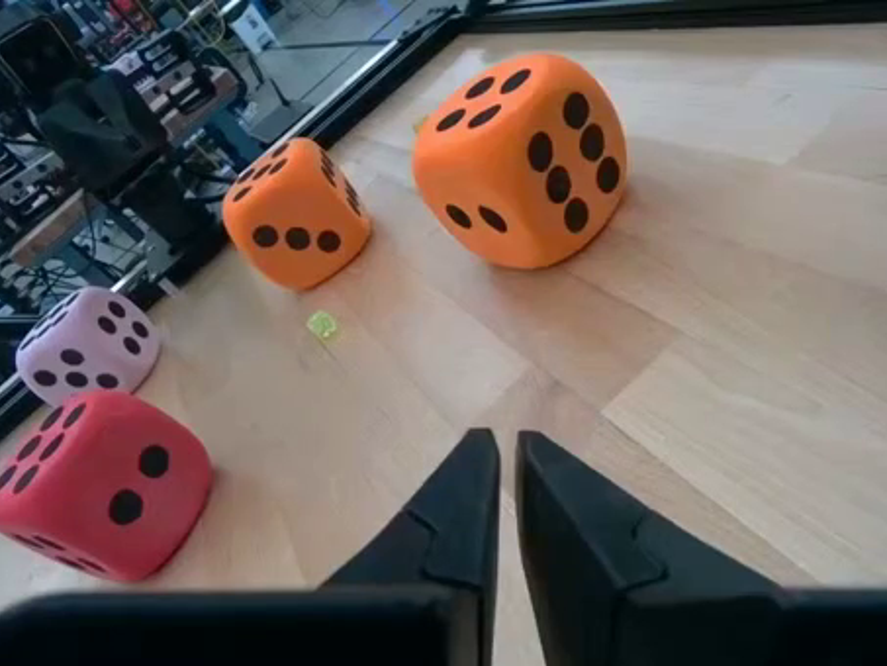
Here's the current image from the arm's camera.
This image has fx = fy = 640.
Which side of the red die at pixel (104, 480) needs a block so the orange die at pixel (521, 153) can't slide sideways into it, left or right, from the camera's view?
right
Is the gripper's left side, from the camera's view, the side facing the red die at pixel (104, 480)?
yes
